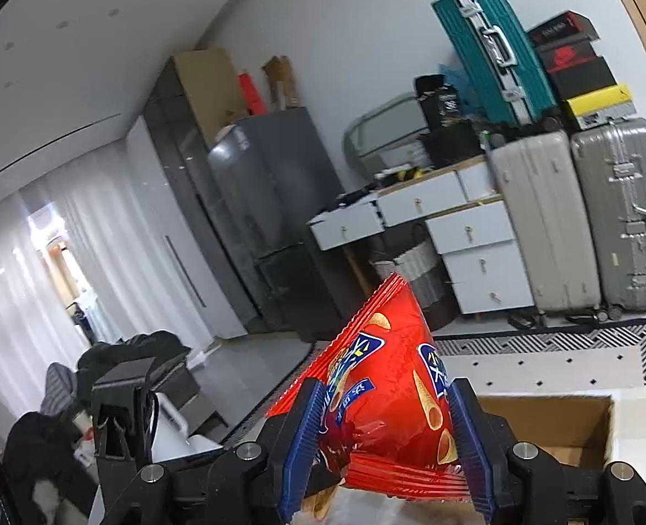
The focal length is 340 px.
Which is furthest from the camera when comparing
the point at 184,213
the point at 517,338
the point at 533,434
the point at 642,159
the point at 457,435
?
the point at 184,213

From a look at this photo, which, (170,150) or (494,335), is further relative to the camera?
(170,150)

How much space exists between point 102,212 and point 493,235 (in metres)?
3.376

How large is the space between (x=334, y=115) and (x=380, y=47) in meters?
0.515

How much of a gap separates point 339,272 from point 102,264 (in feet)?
8.074

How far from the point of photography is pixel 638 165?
684mm

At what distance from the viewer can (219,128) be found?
215.0 cm

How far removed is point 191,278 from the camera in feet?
10.304

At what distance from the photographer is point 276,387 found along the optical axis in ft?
6.334

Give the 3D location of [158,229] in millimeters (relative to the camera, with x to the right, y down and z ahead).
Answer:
(-1707, -377, 3182)

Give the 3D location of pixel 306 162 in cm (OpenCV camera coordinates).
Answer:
(-11.0, -59.0, 195.1)

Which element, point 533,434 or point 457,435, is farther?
point 533,434

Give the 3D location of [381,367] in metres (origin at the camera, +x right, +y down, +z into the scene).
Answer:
(0.019, 0.035, 0.108)

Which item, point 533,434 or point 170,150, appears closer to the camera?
point 533,434

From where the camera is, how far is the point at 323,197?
1.983 meters

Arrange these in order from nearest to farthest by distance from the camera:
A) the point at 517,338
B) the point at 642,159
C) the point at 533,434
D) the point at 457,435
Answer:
1. the point at 457,435
2. the point at 533,434
3. the point at 642,159
4. the point at 517,338

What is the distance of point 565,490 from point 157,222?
3.595 meters

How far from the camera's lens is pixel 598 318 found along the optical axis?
0.959 m

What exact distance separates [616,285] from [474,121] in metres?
0.832

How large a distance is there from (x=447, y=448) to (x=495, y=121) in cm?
124.8

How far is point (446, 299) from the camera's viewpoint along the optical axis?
1563 millimetres

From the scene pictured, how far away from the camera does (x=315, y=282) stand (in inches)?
77.25

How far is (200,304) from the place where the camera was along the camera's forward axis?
3.252 m
